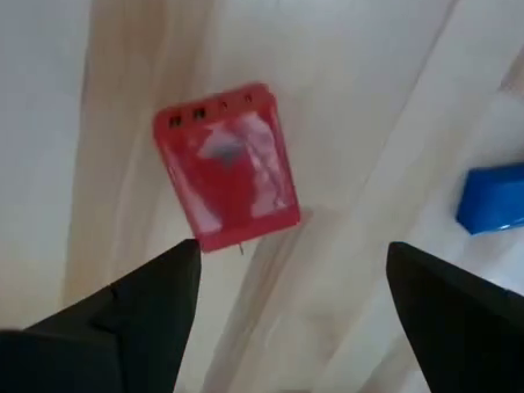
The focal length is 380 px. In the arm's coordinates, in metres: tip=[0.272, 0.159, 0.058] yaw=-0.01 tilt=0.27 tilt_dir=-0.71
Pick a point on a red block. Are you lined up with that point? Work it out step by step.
Red block: pixel (217, 132)
Going straight down, the gripper lands at: (264, 183)
Gap right in the picture ≈ -0.017 m
Gap up in the picture ≈ 0.022 m
Picture right, in the arm's axes = (cos(yaw), sin(yaw)) = (cos(-0.01), sin(-0.01)) = (1.000, -0.010)
Picture up, in the arm's axes = (-sin(yaw), cos(yaw)) = (0.010, 1.000)
Move = gap right × picture right + gap up × picture up = -0.017 × (1.000, -0.010) + 0.022 × (0.010, 1.000) = (-0.017, 0.022) m
New position = tip + move = (0.272, 0.159) + (-0.017, 0.022) = (0.255, 0.181) m
Length of the move = √((-0.017)² + 0.022²) = 0.028 m
Lined up (within 0.02 m)? 0.028 ≥ 0.02, so no
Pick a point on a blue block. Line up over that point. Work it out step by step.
Blue block: pixel (518, 195)
Going straight down, the gripper lands at: (264, 183)
Gap right in the picture ≈ 0.140 m
Gap up in the picture ≈ -0.030 m
Picture right, in the arm's axes = (cos(yaw), sin(yaw)) = (cos(-0.01), sin(-0.01)) = (1.000, -0.010)
Picture up, in the arm's axes = (-sin(yaw), cos(yaw)) = (0.010, 1.000)
Move = gap right × picture right + gap up × picture up = 0.140 × (1.000, -0.010) + (-0.030) × (0.010, 1.000) = (0.140, -0.031) m
New position = tip + move = (0.272, 0.159) + (0.140, -0.031) = (0.412, 0.128) m
Length of the move = √(0.140² + (-0.031)²) = 0.143 m
Lined up before moving (within 0.02 m)? 0.143 ≥ 0.02, so no
